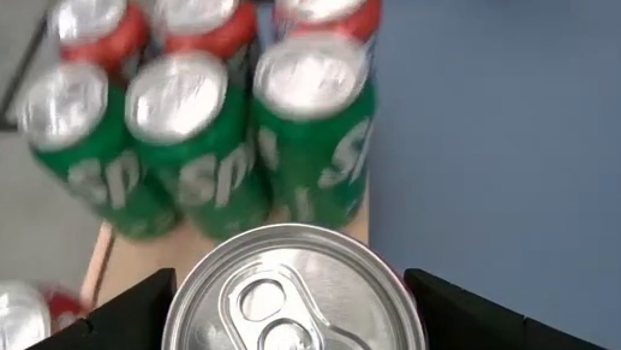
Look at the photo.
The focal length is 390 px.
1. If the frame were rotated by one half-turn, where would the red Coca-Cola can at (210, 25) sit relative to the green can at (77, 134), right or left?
left
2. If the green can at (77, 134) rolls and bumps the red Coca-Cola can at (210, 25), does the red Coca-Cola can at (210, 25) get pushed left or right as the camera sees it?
right
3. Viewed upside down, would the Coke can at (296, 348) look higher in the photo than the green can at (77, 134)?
yes
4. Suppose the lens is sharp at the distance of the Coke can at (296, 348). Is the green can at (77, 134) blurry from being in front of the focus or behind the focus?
behind the focus
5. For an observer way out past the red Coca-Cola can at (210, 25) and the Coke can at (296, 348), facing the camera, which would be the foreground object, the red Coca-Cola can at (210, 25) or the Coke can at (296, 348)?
the red Coca-Cola can
